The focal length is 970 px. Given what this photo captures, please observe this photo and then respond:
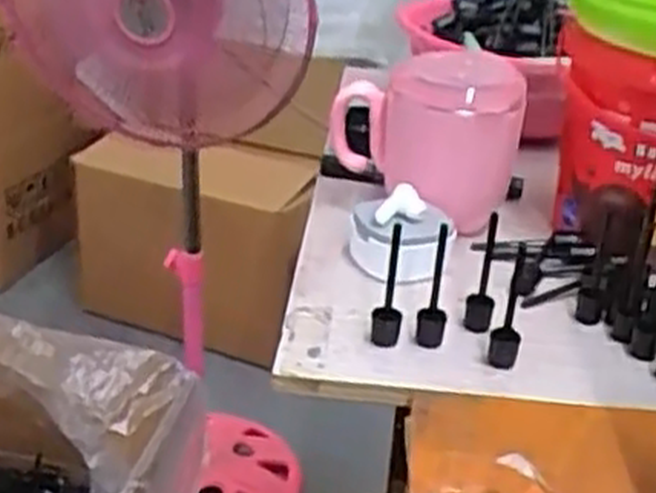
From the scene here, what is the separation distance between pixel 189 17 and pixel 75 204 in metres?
0.882

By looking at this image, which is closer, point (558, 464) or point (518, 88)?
point (558, 464)

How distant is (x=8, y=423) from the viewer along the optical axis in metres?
0.979

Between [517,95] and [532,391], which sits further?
[517,95]

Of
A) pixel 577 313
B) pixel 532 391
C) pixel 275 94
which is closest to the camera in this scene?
pixel 532 391

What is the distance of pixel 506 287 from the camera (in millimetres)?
538

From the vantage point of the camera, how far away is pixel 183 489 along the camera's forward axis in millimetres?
813

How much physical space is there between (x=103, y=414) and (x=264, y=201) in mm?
691

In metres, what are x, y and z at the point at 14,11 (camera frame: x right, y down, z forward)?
(-0.345, -0.260, 1.092)

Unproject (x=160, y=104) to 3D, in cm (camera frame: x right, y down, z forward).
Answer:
(-18.6, -15.8, 109.0)

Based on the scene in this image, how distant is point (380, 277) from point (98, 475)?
46.5cm

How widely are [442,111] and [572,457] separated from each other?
217 millimetres

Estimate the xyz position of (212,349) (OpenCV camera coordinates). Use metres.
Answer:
(-0.201, 0.181, 1.700)

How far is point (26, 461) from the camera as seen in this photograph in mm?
1000

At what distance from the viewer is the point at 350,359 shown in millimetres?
453

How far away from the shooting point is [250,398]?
65.11 inches

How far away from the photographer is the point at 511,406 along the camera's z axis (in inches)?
16.80

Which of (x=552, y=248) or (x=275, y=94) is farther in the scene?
(x=275, y=94)

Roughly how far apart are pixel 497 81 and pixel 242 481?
95.0 centimetres

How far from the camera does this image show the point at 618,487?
0.377m

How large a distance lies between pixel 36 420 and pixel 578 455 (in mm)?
699

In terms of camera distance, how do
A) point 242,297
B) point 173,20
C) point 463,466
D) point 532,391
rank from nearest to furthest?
point 463,466
point 532,391
point 173,20
point 242,297

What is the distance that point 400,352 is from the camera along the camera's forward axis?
471mm
